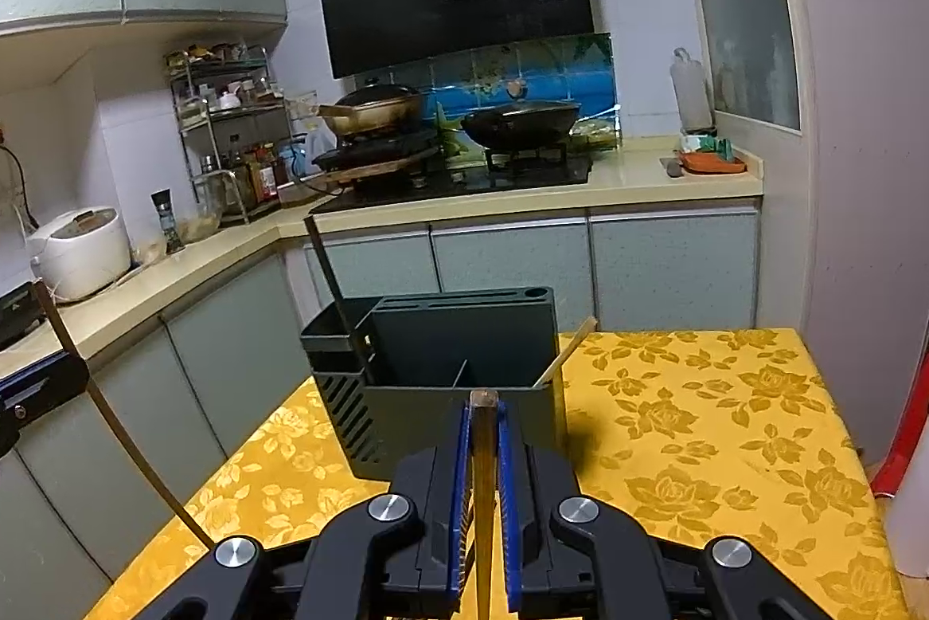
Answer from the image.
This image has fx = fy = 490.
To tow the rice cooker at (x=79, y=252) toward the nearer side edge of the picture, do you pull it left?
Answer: yes
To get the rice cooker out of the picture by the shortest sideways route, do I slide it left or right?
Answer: left
